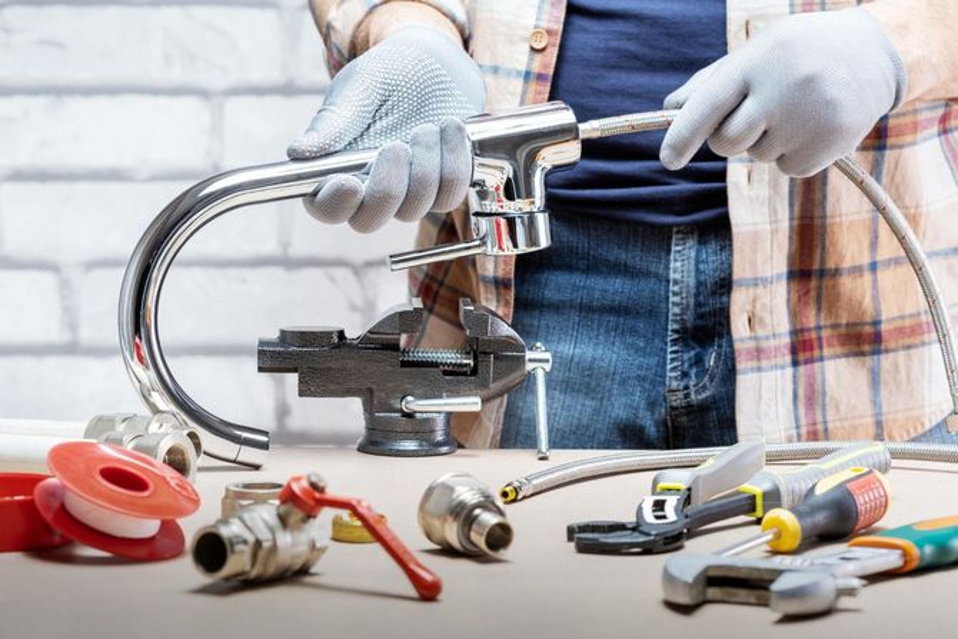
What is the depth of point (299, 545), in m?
1.075
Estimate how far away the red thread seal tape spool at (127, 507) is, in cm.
110.8
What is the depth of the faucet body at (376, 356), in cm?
130.9
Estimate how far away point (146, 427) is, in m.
1.240
